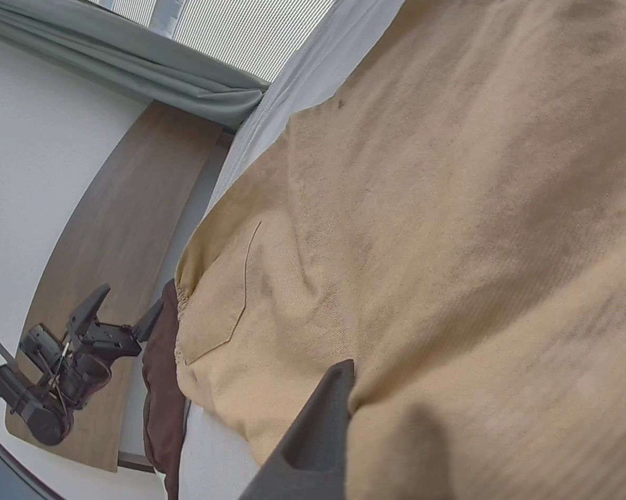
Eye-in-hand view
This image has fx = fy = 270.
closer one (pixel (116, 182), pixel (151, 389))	pixel (151, 389)
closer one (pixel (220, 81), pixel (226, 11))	pixel (226, 11)
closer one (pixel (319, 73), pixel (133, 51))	pixel (319, 73)
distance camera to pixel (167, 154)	111.5 cm
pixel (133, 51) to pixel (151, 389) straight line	127.4 cm
